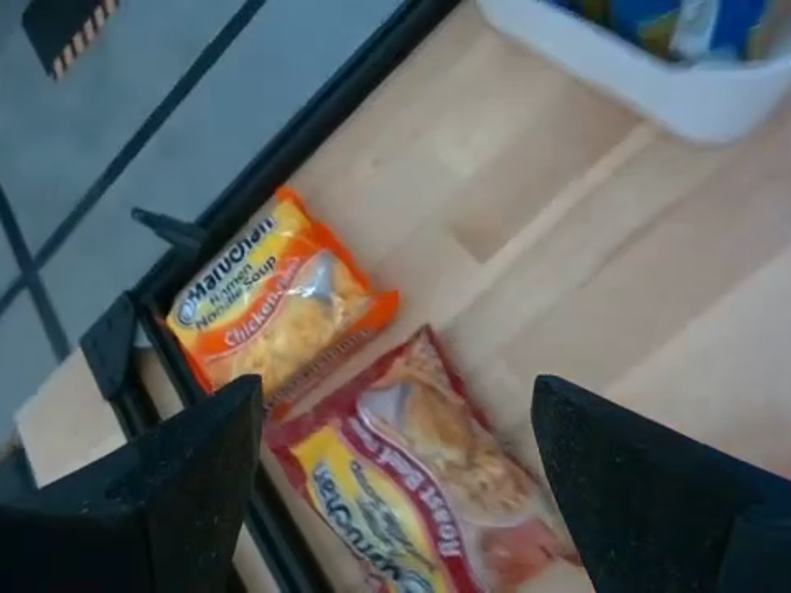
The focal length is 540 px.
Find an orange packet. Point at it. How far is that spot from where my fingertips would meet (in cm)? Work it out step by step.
Where the fingertips would meet: pixel (395, 395), depth ≈ 11.0 cm
Orange packet: pixel (280, 305), depth ≈ 31.6 cm
Ahead = object depth − fingertip depth = 31.6 − 11.0 = 20.6 cm
Right of the fingertips ≈ -4.8 cm
Down from the fingertips ≈ -1.7 cm
Straight-line distance = √(ahead² + right² + down²) = √(20.6² + (-4.8)² + (-1.7)²) = 21.2 cm
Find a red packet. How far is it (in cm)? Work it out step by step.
Pixel: (416, 453)
Edges: (344, 545), (496, 441)
Size in pixels = √((496 − 344)² + (545 − 441)²) = 184 px
True size ≈ 9.5 cm
Depth = focal length × true size ÷ size in pixels = 540 × 9.5 ÷ 184 = 27.9 cm
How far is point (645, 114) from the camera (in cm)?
28.9
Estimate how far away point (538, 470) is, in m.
0.28
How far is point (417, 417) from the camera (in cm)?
26.5
